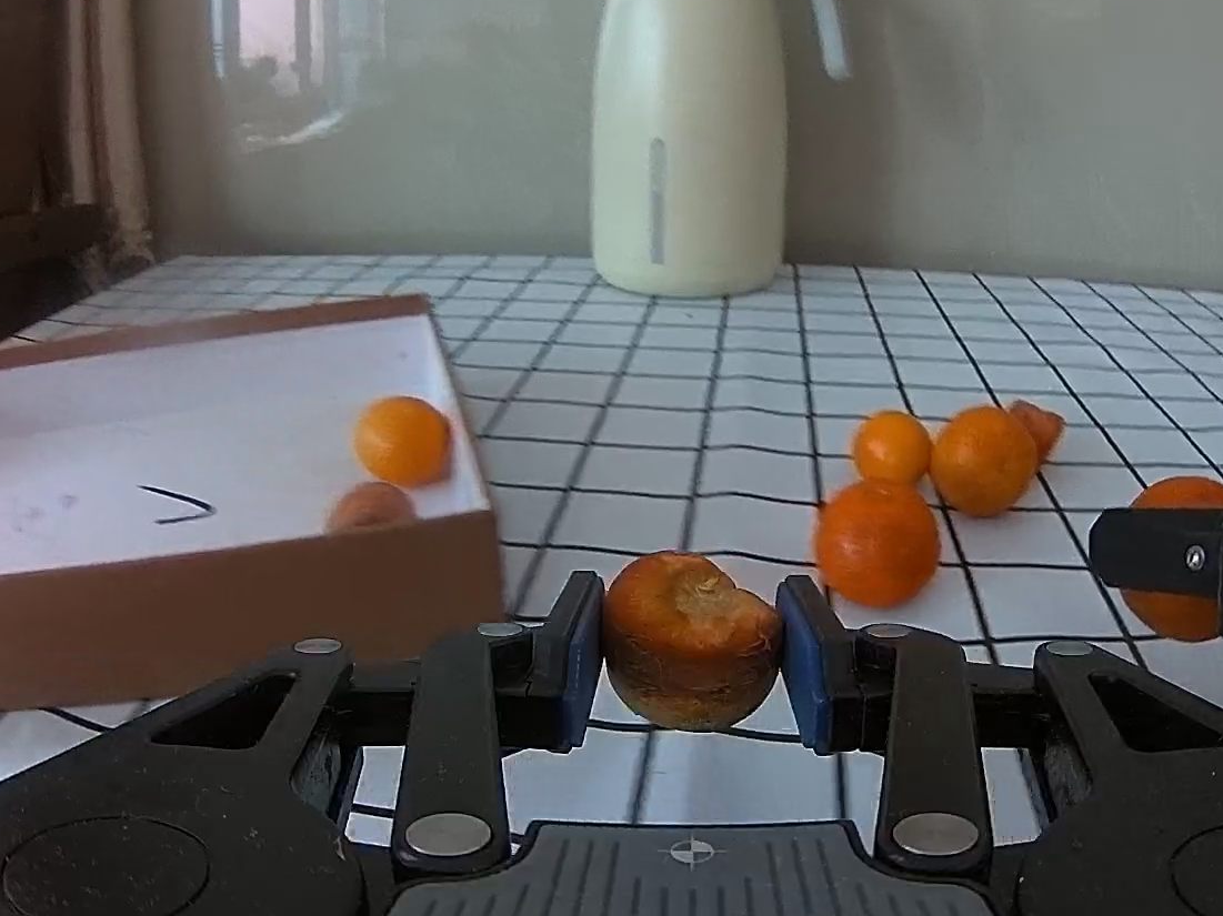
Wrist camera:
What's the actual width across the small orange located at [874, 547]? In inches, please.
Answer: 1.5
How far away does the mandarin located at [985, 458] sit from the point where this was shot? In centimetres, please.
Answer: 28.0
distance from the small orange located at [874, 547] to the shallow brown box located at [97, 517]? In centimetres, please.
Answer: 28.8
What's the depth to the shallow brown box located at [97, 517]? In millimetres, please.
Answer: 263
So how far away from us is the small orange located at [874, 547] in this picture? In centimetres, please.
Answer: 23.4
